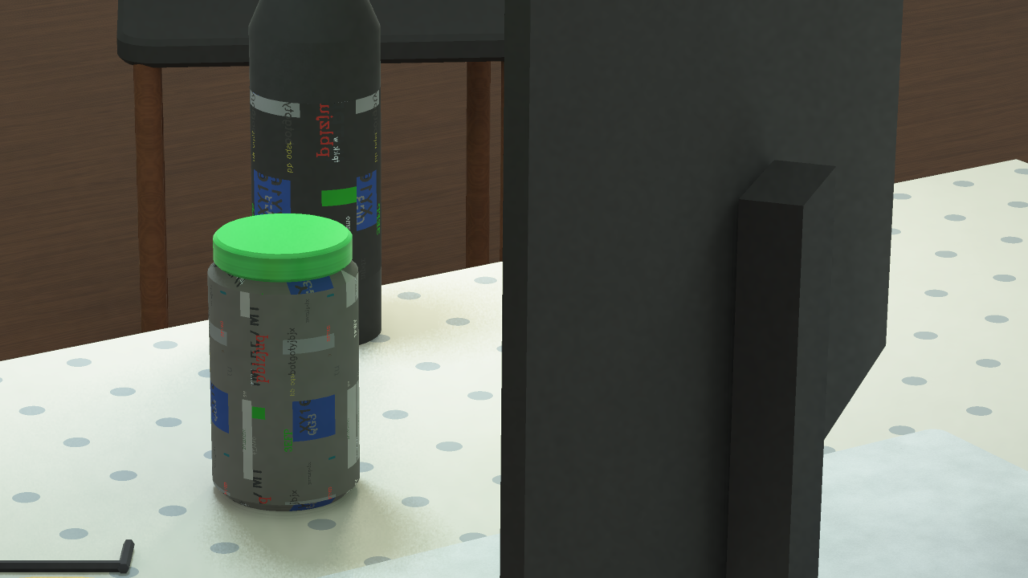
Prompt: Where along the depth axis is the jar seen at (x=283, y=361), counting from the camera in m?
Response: ~1.6 m

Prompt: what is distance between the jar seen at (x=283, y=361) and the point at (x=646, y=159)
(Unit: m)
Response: ~0.6 m

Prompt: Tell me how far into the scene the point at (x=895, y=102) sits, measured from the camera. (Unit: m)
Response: ~1.5 m

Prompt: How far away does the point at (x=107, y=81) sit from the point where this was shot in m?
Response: ~4.8 m

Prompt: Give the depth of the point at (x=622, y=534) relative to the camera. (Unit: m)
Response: ~1.1 m

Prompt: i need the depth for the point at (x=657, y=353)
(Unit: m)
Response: ~1.1 m

